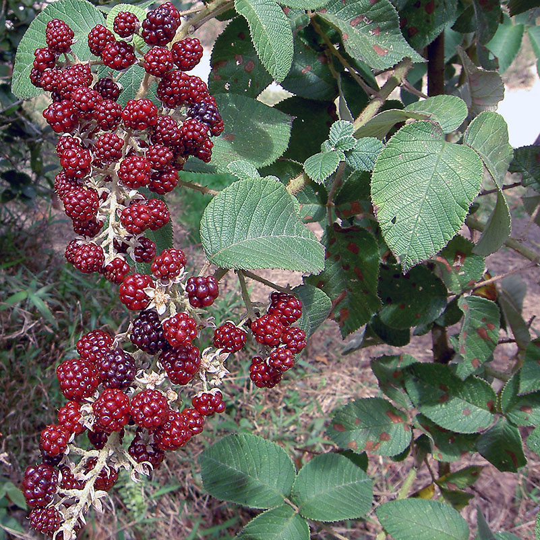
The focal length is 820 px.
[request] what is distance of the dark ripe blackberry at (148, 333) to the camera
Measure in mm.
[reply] 310
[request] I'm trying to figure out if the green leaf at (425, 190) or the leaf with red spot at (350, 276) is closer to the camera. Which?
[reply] green leaf
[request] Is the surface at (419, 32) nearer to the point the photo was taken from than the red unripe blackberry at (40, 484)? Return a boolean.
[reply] False
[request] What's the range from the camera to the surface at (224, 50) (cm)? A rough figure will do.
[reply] 42
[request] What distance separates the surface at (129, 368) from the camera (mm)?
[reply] 314
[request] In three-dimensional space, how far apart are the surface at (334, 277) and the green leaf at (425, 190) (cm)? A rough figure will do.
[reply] 9
